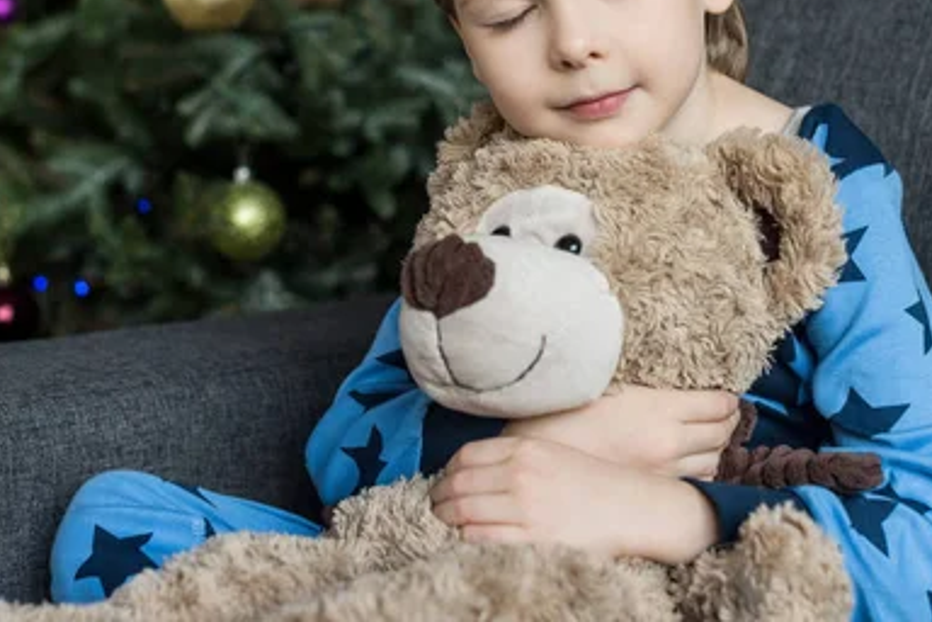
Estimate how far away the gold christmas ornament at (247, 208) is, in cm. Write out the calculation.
Edges: (245, 165), (245, 261)
Real size ≈ 12.6 cm
Size in pixels = 261 - 165 = 96 px
Focal length ≈ 1640 px
Depth = focal length * real size / size in pixels = 1640 * 12.6 / 96 = 215.2 cm
